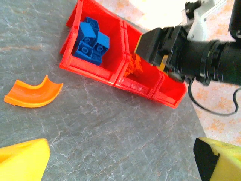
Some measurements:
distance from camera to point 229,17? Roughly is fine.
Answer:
Around 591 millimeters.
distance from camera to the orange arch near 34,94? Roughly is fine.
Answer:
Around 233 millimeters.
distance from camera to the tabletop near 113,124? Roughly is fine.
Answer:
Around 321 millimeters.
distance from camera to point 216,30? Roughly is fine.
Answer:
Around 622 millimeters.
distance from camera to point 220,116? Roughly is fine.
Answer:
Around 586 millimeters.
